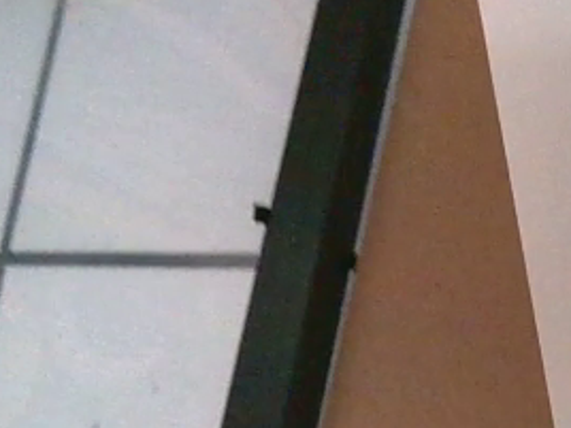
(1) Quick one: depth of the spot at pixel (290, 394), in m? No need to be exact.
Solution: 0.18
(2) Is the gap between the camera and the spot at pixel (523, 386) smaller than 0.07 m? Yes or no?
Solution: No.
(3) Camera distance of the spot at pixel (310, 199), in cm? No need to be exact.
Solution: 19
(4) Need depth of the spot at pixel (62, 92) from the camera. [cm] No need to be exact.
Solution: 26
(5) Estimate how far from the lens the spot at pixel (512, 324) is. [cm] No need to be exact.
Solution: 17
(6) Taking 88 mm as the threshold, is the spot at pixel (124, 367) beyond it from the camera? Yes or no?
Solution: Yes.
